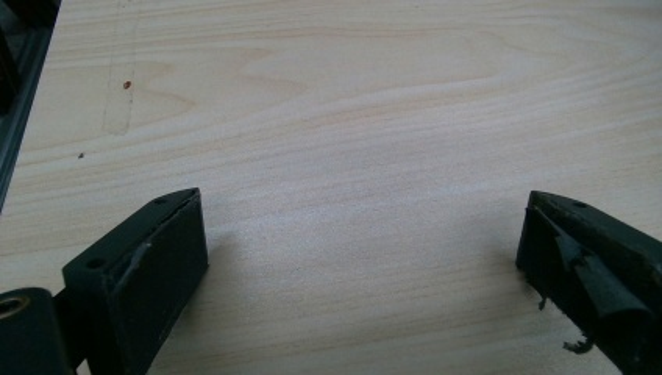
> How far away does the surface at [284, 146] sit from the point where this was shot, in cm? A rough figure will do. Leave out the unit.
12
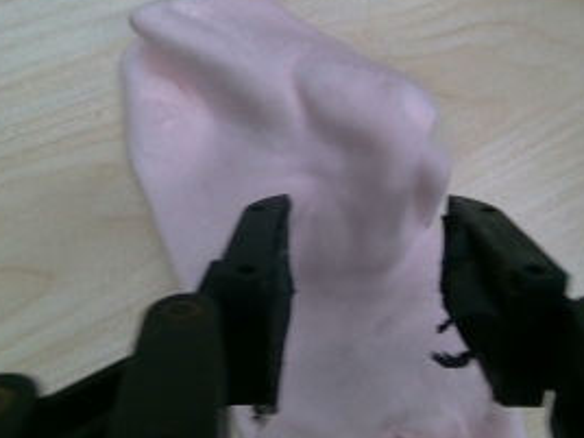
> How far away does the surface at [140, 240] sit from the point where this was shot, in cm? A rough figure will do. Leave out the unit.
14
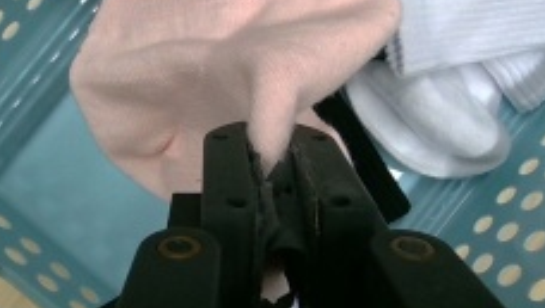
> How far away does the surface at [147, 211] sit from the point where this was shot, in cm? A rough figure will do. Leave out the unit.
22
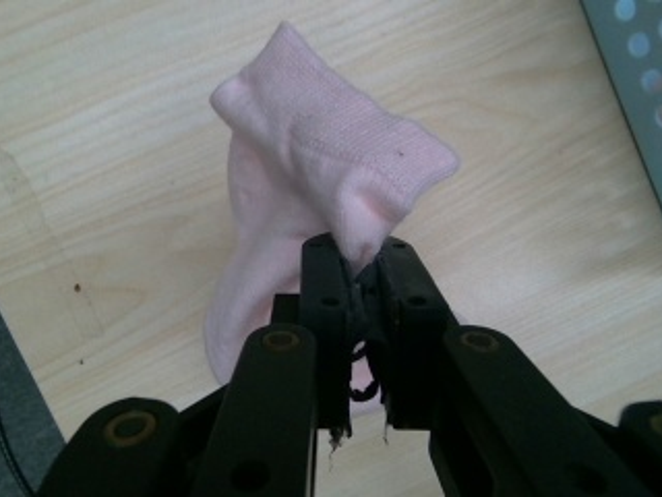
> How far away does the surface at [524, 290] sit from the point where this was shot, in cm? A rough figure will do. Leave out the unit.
20
